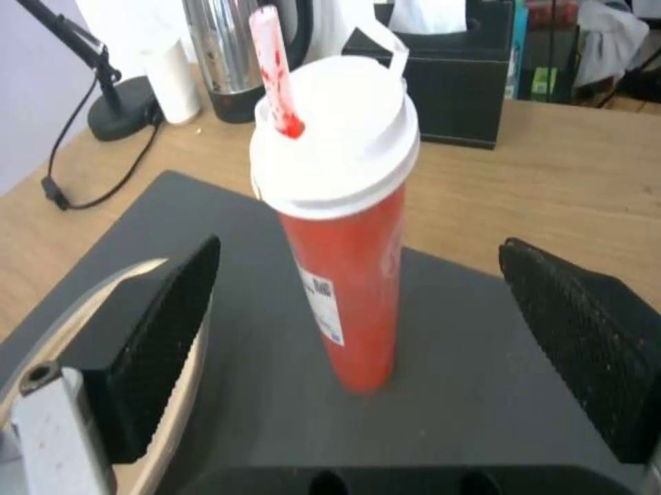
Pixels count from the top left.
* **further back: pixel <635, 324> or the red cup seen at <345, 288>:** the red cup seen at <345, 288>
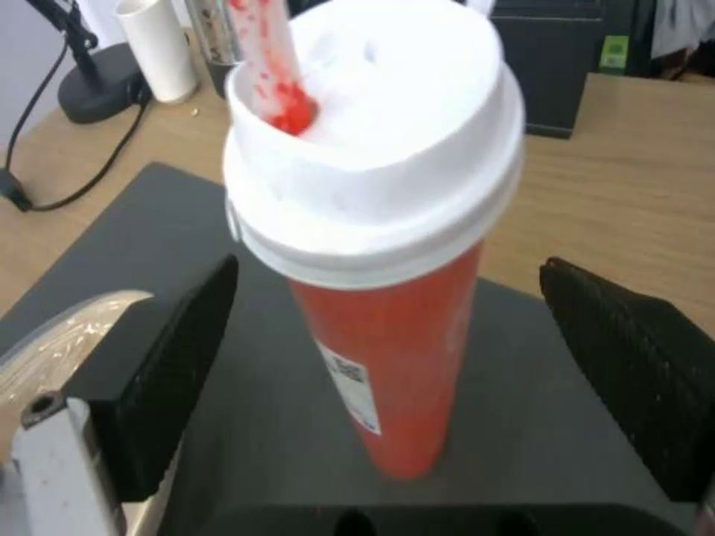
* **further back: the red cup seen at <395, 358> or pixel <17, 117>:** pixel <17, 117>
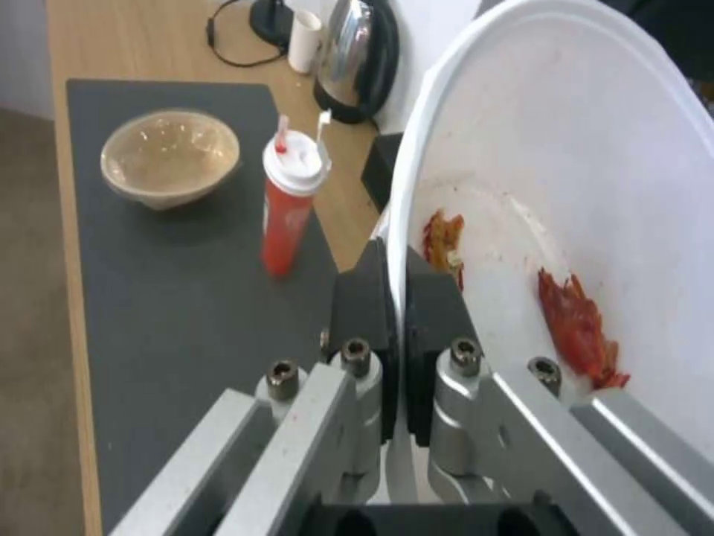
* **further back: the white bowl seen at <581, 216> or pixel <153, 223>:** pixel <153, 223>
